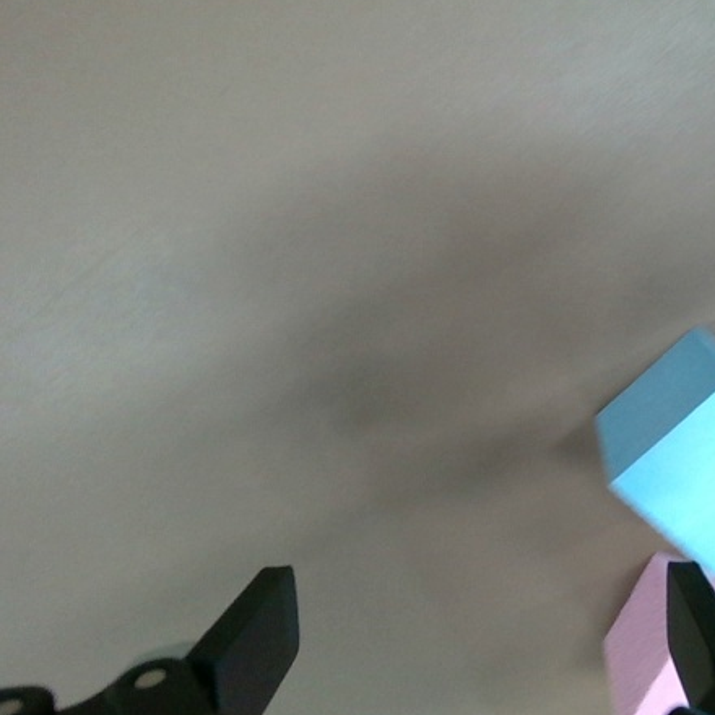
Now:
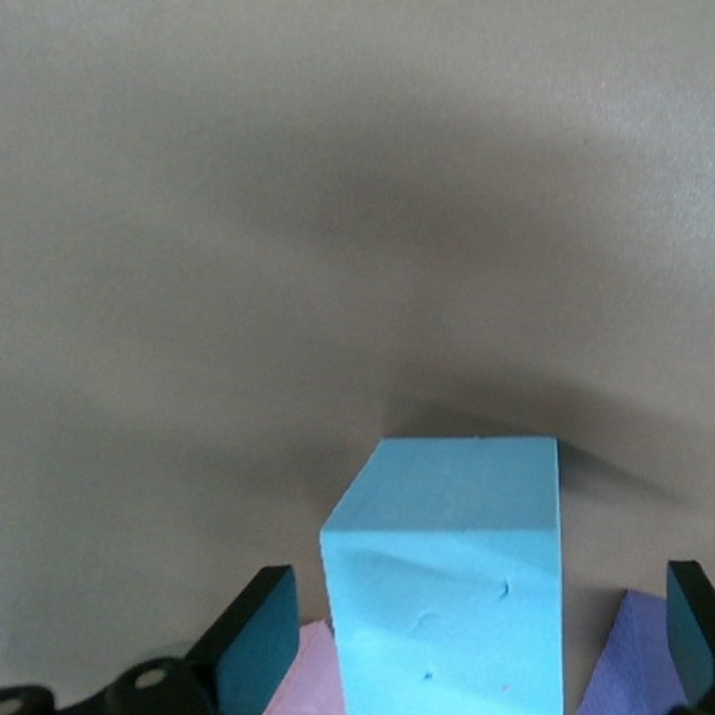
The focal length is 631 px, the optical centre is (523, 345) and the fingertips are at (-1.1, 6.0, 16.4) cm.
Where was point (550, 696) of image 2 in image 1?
out of view
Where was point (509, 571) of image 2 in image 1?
out of view
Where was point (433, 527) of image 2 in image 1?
[667, 431]
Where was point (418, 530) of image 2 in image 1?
[660, 439]
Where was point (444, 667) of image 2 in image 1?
out of view
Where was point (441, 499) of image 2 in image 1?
[659, 413]
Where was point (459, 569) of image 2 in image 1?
[701, 439]
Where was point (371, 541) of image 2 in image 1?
[640, 466]
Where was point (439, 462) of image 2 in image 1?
[640, 397]
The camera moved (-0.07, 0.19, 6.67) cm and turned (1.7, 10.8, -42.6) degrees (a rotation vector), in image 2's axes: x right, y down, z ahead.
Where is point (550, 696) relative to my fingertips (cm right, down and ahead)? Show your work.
Same point in image 1: out of view, so can't triangulate
Depth ≈ 16.8 cm
Right of the camera = (x − centre x) × depth ÷ focal length = (550 − 523) × 16.8 ÷ 631 = 0.7 cm
Down from the camera = (y − centre y) × depth ÷ focal length = (696 − 345) × 16.8 ÷ 631 = 9.3 cm
Offset = (right, down, depth) − fingertips = (0.7, 9.3, 16.8) − (-1.1, 6.0, 16.4) = (1.8, 3.3, 0.4) cm
Between the fingers? no
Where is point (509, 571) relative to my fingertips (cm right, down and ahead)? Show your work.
Same point in image 1: out of view, so can't triangulate
Depth ≈ 16.0 cm
Right of the camera = (x − centre x) × depth ÷ focal length = (509 − 523) × 16.0 ÷ 631 = -0.4 cm
Down from the camera = (y − centre y) × depth ÷ focal length = (571 − 345) × 16.0 ÷ 631 = 5.7 cm
Offset = (right, down, depth) − fingertips = (-0.4, 5.7, 16.0) − (-1.1, 6.0, 16.4) = (0.7, -0.3, -0.4) cm
Between the fingers? yes
